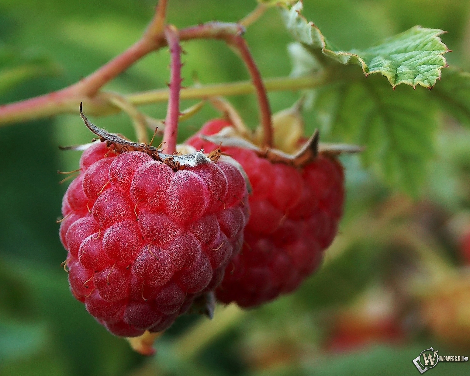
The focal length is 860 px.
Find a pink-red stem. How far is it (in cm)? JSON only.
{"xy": [173, 91], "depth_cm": 8.7}
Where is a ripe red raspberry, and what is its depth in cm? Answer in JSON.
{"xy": [149, 235], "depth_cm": 8.1}
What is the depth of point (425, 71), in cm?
8.7
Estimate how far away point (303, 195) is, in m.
0.096
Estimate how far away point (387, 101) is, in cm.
11.1
